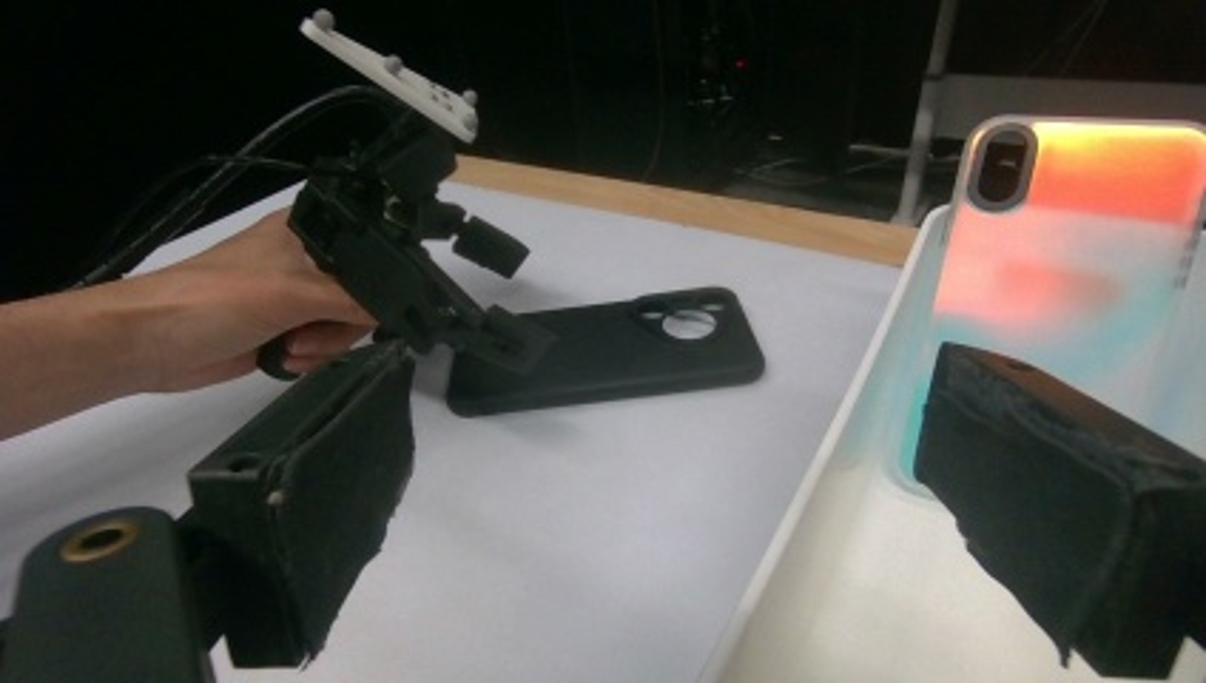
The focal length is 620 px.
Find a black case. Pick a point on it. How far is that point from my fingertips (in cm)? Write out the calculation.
Where the fingertips would meet: at (650, 376), depth: about 11.2 cm
Black case: at (612, 365), depth: about 32.1 cm
Ahead = object depth - fingertip depth = 32.1 - 11.2 = 20.9 cm
Right of the fingertips: about -0.3 cm
Down from the fingertips: about 0.7 cm
Distance = sqrt(ahead^2 + right^2 + down^2) = sqrt(20.9^2 + (-0.3)^2 + 0.7^2) = 20.9 cm
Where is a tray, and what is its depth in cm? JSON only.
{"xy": [837, 428], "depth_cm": 15.6}
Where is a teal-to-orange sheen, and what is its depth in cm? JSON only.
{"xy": [1062, 268], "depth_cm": 22.3}
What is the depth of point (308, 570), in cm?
6.6
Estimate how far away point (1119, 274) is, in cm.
21.7
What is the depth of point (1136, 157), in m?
0.212
